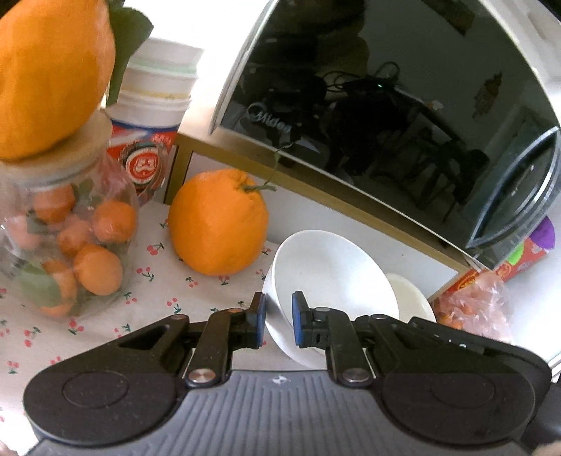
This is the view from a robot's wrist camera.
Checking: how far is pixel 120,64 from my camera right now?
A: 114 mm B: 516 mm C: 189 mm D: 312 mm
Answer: A: 114 mm
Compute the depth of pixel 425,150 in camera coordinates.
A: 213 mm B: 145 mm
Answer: A: 213 mm
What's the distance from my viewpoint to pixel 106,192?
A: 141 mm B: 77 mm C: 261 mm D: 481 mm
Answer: A: 141 mm
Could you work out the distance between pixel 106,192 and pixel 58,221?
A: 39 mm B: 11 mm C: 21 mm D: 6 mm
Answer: A: 39 mm
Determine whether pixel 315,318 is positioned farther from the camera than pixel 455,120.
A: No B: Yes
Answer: A: No
